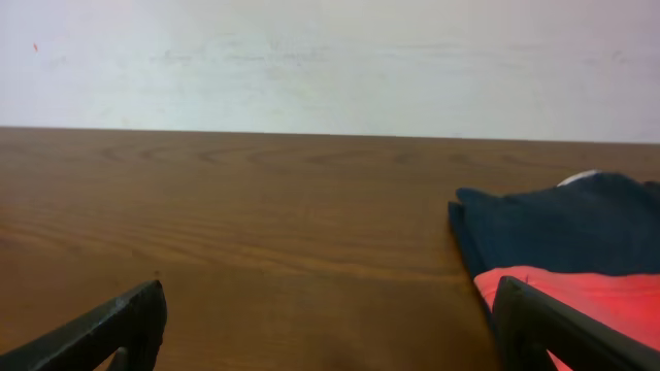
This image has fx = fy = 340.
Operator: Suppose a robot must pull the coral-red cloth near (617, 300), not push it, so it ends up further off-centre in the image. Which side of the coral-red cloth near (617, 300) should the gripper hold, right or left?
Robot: Right.
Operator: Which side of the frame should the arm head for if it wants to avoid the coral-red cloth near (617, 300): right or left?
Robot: Left.
